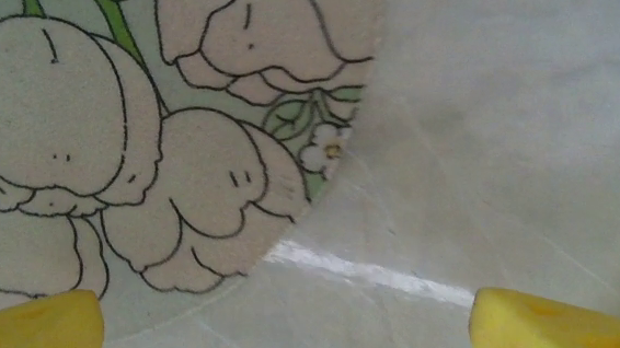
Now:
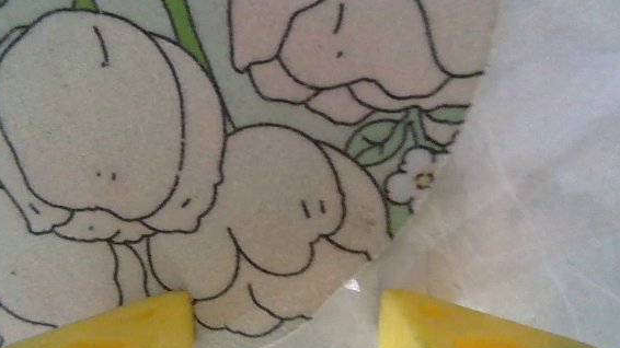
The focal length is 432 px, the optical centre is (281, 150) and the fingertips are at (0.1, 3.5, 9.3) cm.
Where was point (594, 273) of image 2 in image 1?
[507, 209]
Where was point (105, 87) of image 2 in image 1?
[56, 80]
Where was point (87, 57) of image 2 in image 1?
[38, 55]
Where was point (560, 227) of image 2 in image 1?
[472, 171]
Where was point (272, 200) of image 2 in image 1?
[205, 173]
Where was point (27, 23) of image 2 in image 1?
out of view
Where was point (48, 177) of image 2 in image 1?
[11, 161]
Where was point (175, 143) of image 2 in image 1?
[119, 127]
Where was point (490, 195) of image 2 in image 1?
[408, 148]
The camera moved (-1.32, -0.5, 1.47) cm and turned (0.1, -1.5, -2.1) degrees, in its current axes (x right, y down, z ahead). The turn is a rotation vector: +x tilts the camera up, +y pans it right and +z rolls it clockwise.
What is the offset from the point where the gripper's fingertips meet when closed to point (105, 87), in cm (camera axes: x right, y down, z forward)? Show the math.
Same point in image 1: (56, 80)
Lens distortion: small
Corrected for the turn = (56, 80) rotated by (-0.1, 1.5, 2.1) degrees = (73, 74)
Disparity in x = 73 − 105 = -32 px
Pixels from centre = 73 − 281 = -208 px
Depth = (focal length × move right − pixels from centre × move ahead) ÷ disparity = (432 × (-1.32) − (-208) × 1.47) ÷ (-32) = (-570.24 − (-305.76)) ÷ (-32) = -264.48 ÷ (-32) = 8.3 cm
Right of the camera = (x − centre x) × depth ÷ focal length = (105 − 281) × 8.3 ÷ 432 = -3.4 cm
Down from the camera = (y − centre y) × depth ÷ focal length = (87 − 150) × 8.3 ÷ 432 = -1.2 cm
Offset = (right, down, depth) − fingertips = (-3.4, -1.2, 8.3) − (0.1, 3.5, 9.3) = (-3.5, -4.7, -1.0) cm
Between the fingers? no
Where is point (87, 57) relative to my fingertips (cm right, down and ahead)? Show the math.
Same point in image 1: (38, 55)
Lens distortion: small
Corrected for the turn = (38, 55) rotated by (-0.1, 1.5, 2.1) degrees = (56, 49)
Disparity in x = 56 − 87 = -31 px
Pixels from centre = 56 − 281 = -225 px
Depth = (focal length × move right − pixels from centre × move ahead) ÷ disparity = (432 × (-1.32) − (-225) × 1.47) ÷ (-31) = (-570.24 − (-330.75)) ÷ (-31) = -239.49 ÷ (-31) = 7.7 cm
Right of the camera = (x − centre x) × depth ÷ focal length = (87 − 281) × 7.7 ÷ 432 = -3.5 cm
Down from the camera = (y − centre y) × depth ÷ focal length = (57 − 150) × 7.7 ÷ 432 = -1.7 cm
Offset = (right, down, depth) − fingertips = (-3.5, -1.7, 7.7) − (0.1, 3.5, 9.3) = (-3.6, -5.2, -1.6) cm
Between the fingers? no
